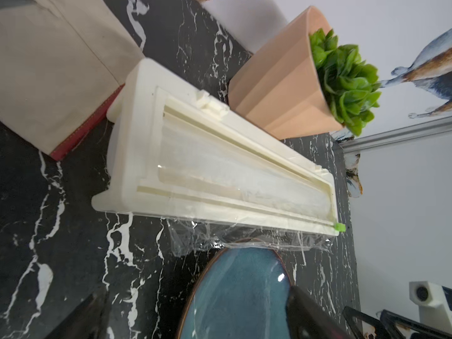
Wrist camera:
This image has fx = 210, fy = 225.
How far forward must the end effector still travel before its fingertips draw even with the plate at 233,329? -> 0.078 meters
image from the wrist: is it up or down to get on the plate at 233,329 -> down
